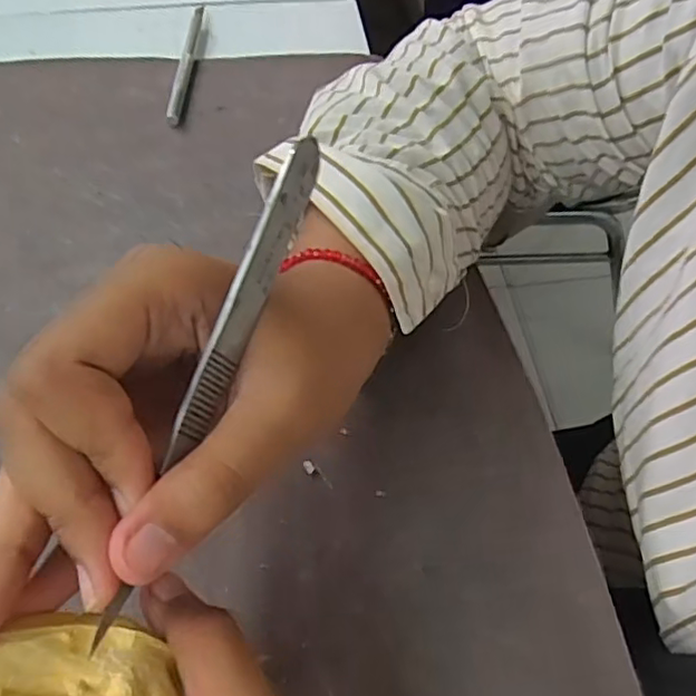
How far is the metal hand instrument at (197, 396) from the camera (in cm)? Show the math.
Endpoints: (311, 136), (96, 647)
True span ≈ 14.1 cm
Apparent span = √((311 - 96)² + (647 - 136)²) = 554 px
Focal length ≈ 660 px
Depth = focal length × true span / apparent span = 660 × 14.1 / 554 = 16.8 cm
